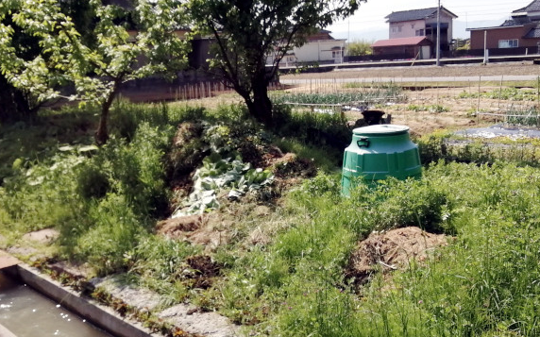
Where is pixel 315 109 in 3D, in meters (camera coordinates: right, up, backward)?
(1.15, 1.46, -14.22)

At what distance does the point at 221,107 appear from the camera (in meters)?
11.0

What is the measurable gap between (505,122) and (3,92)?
36.1 ft

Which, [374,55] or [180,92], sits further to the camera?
[374,55]

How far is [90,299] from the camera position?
17.2 feet

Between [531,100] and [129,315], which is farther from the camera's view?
[531,100]

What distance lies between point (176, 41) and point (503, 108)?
33.9ft

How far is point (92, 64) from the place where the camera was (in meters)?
8.38

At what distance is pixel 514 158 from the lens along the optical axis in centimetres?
807

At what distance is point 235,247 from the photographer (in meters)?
5.56

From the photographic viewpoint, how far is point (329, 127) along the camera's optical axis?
9306 mm

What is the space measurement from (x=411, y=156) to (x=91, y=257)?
3439mm

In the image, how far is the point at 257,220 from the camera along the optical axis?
600 cm

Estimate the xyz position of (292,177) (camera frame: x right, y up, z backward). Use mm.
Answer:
(277, -118, -7034)

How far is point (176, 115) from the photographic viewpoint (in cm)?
992

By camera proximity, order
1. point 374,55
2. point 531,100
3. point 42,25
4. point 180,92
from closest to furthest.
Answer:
point 42,25
point 531,100
point 180,92
point 374,55

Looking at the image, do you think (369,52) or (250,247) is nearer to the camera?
(250,247)

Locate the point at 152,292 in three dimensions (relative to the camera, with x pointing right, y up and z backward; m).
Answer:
(-1.04, -1.10, -5.05)

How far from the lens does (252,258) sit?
516 centimetres

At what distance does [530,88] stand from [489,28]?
3164 centimetres

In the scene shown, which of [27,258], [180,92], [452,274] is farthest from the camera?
[180,92]

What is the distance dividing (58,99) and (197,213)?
9.10 meters

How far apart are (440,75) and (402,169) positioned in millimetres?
27277
